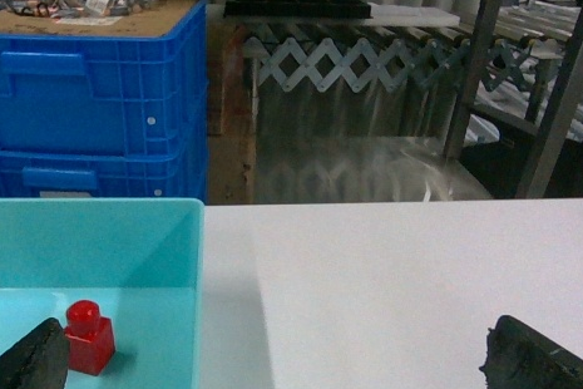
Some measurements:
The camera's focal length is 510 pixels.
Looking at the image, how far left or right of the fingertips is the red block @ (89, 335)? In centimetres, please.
Estimate: 11.9 centimetres to the left.
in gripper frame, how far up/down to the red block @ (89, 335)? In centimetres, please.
The gripper should go 21.0 centimetres down.
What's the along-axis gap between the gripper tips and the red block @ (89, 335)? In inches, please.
The red block @ (89, 335) is 8.4 inches ahead.
